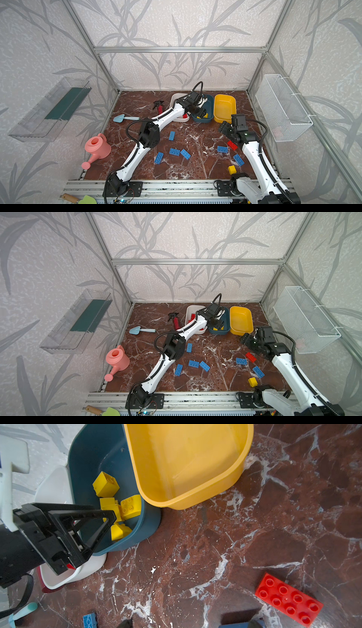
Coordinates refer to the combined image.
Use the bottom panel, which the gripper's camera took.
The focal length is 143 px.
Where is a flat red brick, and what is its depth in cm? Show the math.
Location: (288, 599)
Endpoints: (281, 611), (295, 588)
Apparent size = √((295 − 281)² + (611 − 588)²) = 27 px
Physical size ≈ 3.2 cm
Distance from the camera = focal length × physical size / apparent size = 143 × 3.2 / 27 = 16.9 cm
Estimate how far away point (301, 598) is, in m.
0.166
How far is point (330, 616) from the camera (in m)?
0.170
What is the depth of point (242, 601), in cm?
21.2
